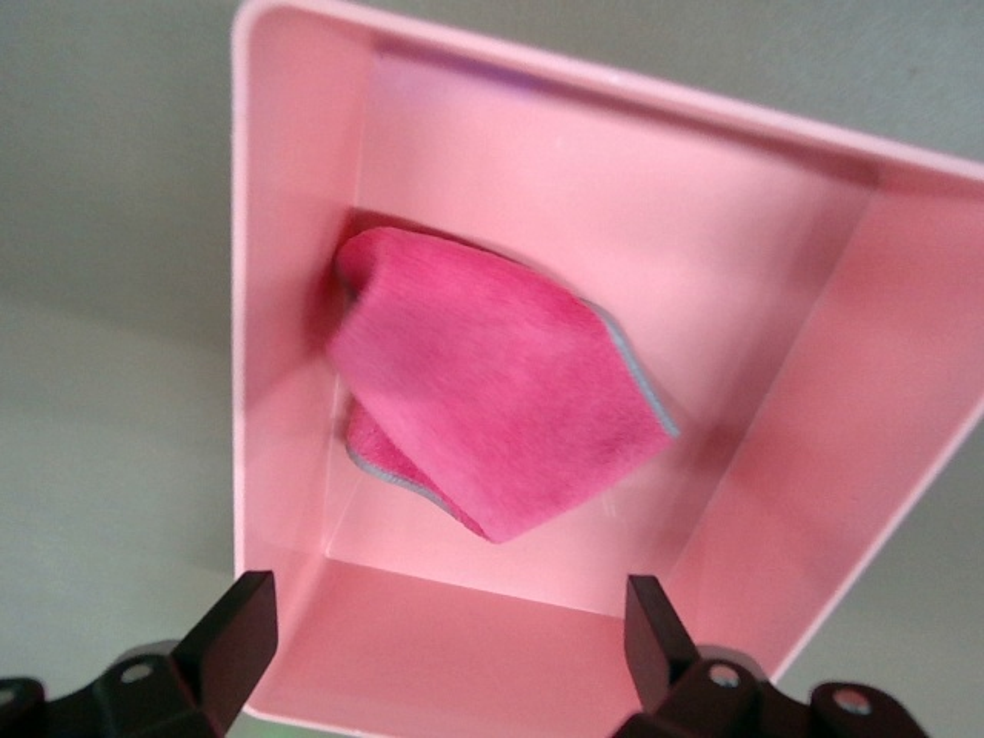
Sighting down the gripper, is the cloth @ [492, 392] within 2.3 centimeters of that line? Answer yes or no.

no

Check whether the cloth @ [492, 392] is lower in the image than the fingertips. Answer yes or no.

no

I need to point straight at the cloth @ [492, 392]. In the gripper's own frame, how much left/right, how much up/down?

right by 1.0 centimeters; up by 3.6 centimeters

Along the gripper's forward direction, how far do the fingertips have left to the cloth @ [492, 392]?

12.1 centimeters

